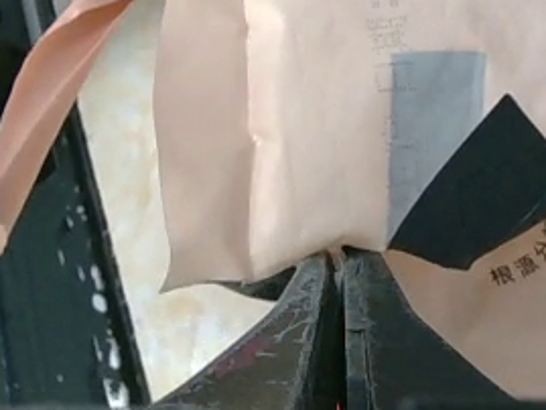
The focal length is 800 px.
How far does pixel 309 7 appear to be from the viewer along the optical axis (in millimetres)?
151

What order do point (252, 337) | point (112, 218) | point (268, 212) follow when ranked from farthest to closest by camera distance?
point (112, 218) > point (268, 212) > point (252, 337)

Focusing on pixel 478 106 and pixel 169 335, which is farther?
pixel 169 335

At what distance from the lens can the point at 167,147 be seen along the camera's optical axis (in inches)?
5.74

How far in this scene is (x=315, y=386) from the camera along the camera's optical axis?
0.085 meters

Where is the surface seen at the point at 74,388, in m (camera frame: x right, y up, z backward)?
(-0.100, -0.093, -0.426)

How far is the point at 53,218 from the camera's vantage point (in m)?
0.482

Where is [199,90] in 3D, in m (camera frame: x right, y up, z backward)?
(-0.013, 0.021, -0.148)

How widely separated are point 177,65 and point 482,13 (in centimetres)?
6.0

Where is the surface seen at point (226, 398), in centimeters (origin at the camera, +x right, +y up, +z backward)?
(-0.4, -1.9, -8.2)

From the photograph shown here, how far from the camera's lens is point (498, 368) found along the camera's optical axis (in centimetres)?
16.6

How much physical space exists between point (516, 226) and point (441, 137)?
0.084 feet

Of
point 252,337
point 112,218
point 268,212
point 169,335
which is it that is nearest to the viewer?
point 252,337

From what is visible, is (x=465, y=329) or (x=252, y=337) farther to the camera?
(x=465, y=329)

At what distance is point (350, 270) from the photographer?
0.128 meters

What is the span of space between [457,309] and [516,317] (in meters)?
0.016

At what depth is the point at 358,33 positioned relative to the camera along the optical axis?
0.490 ft

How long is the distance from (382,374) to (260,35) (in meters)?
0.083

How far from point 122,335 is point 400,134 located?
311 millimetres

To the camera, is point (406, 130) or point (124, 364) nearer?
point (406, 130)

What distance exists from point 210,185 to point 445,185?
44 millimetres

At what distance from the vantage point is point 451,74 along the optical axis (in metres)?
0.148

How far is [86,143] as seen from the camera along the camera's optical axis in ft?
1.657
